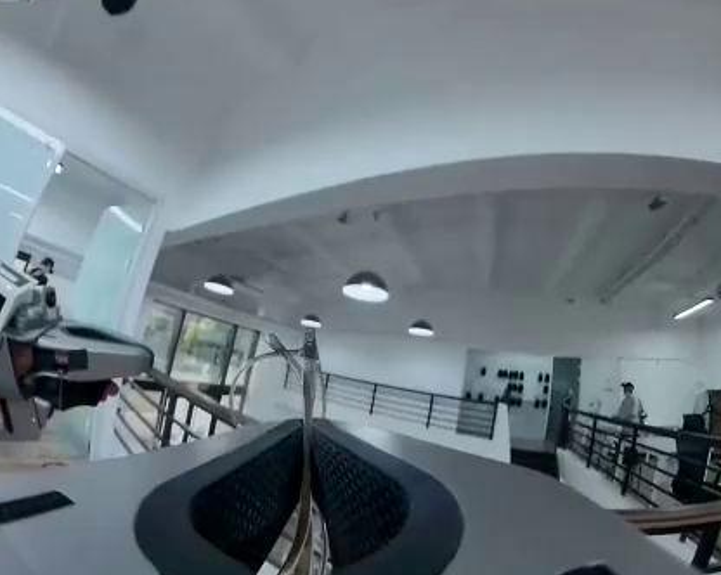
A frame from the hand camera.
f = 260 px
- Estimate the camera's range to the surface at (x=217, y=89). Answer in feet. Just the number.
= 6.5
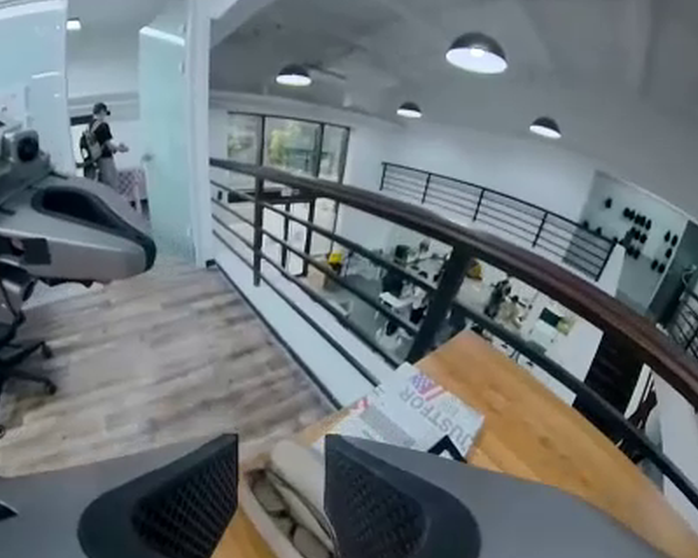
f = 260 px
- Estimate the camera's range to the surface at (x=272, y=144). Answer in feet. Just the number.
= 18.6
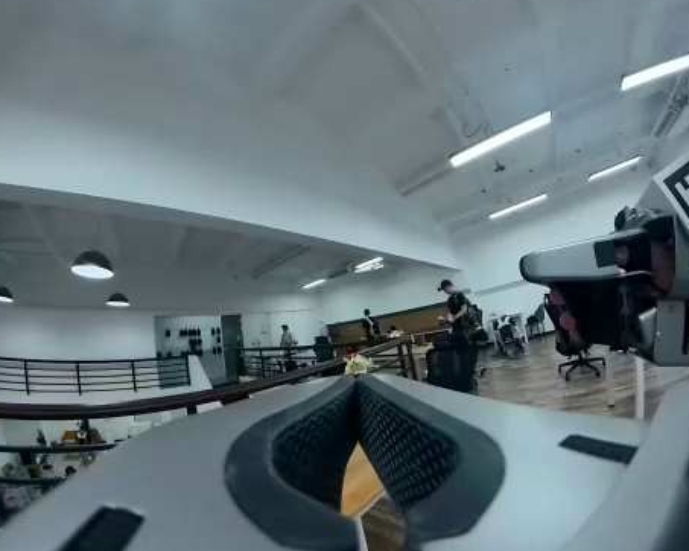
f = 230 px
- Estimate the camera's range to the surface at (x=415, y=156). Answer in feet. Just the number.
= 11.5
